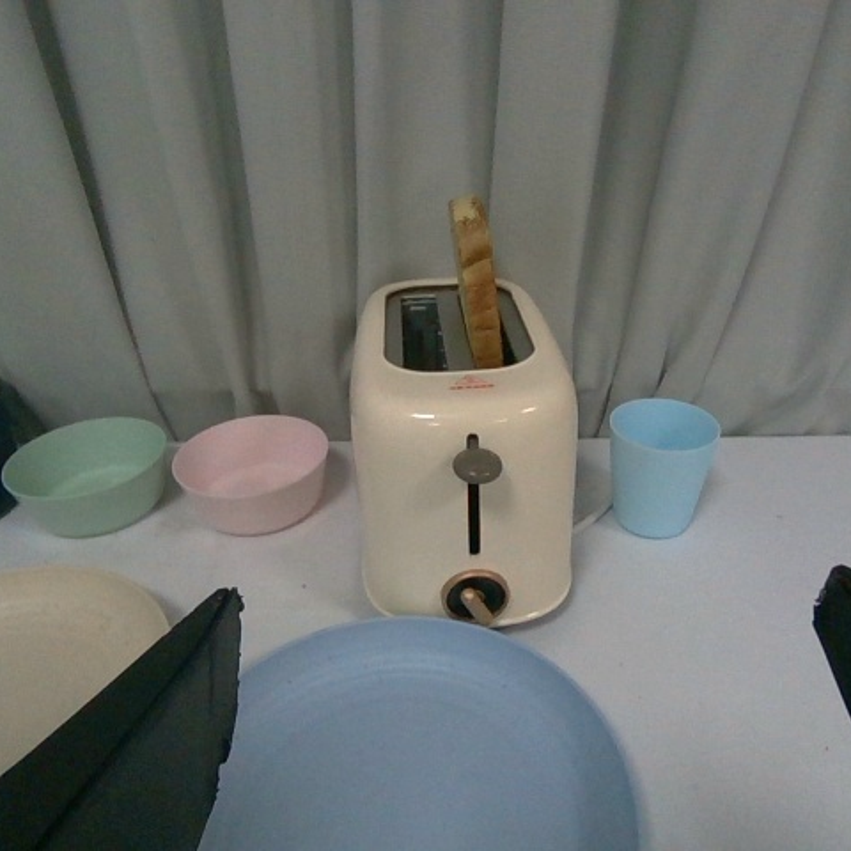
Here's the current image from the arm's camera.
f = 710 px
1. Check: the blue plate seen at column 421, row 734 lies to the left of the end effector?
yes
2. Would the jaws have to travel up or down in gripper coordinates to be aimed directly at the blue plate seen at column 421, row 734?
down
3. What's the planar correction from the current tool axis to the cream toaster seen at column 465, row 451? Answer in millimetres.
2 to the right / 115 down
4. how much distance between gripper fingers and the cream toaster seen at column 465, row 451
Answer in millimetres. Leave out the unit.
254
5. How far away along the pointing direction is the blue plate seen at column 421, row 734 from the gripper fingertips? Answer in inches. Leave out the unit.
6.5
